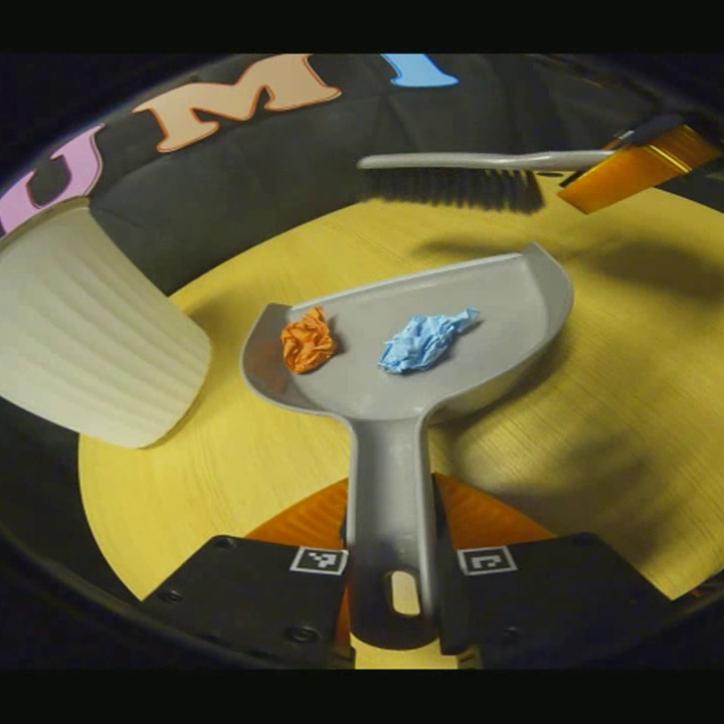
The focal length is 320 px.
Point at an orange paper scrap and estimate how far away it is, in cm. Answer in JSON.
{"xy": [308, 338], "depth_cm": 22.1}
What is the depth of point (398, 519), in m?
0.104
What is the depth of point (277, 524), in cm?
9.0
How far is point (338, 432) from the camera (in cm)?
19.7
